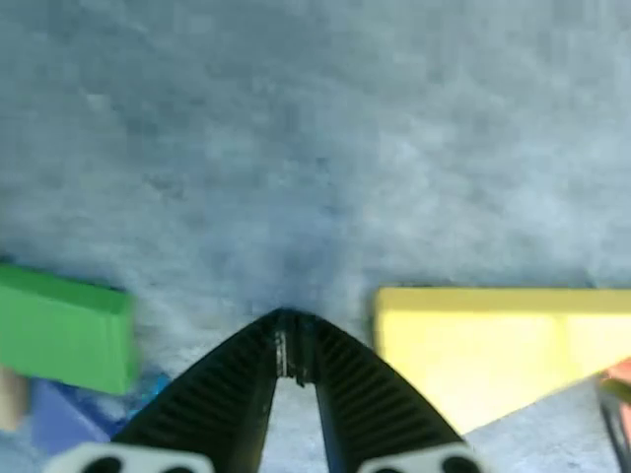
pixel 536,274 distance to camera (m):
0.104
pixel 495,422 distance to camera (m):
0.139
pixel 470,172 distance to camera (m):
0.090
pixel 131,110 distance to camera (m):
0.088
